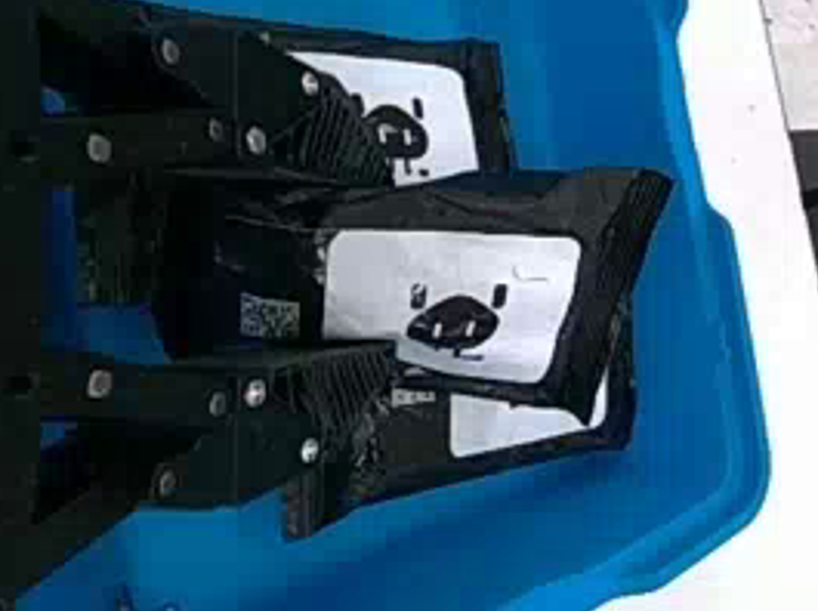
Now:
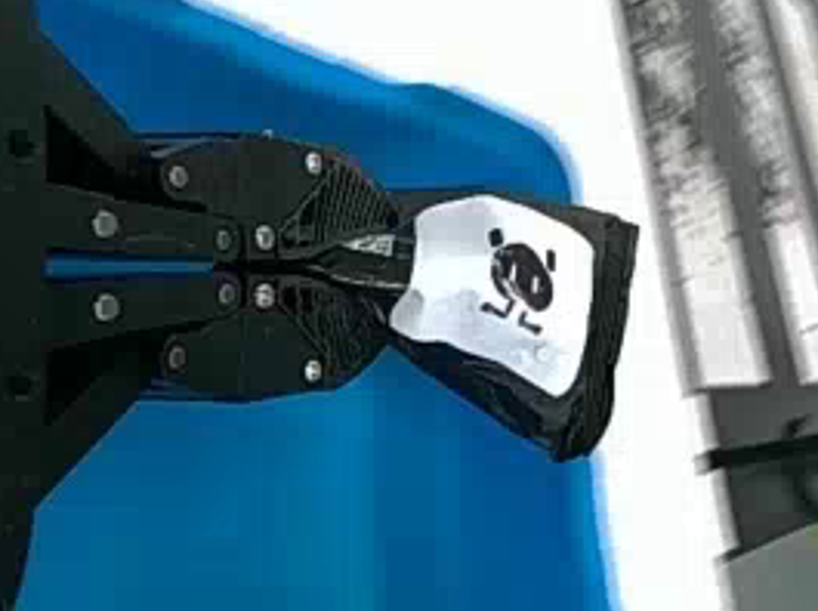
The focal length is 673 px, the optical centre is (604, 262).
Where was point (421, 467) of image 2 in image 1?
[514, 93]
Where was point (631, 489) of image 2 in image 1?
[716, 141]
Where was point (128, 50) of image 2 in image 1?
out of view
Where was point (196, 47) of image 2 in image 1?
out of view
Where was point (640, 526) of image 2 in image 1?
[727, 175]
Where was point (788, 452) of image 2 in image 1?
out of view
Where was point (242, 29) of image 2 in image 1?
out of view
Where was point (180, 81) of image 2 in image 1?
out of view
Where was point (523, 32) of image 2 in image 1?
out of view
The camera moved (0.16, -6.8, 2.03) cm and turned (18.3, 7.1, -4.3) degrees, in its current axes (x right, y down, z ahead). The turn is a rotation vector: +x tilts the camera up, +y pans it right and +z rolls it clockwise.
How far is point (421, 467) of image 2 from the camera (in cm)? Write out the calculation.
Match in image 1: (514, 93)
Lens distortion: small
With the camera's turn undone = (514, 93) rotated by (-18.3, -7.1, 4.3) degrees = (436, 301)
Parallax in y = 301 - 467 = -166 px
Pixels from centre = 301 - 262 = 39 px
Depth = (focal length * move down - pixels from centre * move ahead) / parallax = (673 * (-6.8) - 39 * 2.03) / (-166) = (-4576.4 - 79.17) / (-166) = -4655.57 / (-166) = 28.0 cm
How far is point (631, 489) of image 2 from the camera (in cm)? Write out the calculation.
Match in image 1: (716, 141)
Lens distortion: small
With the camera's turn undone = (716, 141) rotated by (-18.3, -7.1, 4.3) degrees = (631, 364)
Parallax in y = 364 - 489 = -125 px
Pixels from centre = 364 - 262 = 102 px
Depth = (focal length * move down - pixels from centre * move ahead) / parallax = (673 * (-6.8) - 102 * 2.03) / (-125) = (-4576.4 - 207.06) / (-125) = -4783.46 / (-125) = 38.3 cm
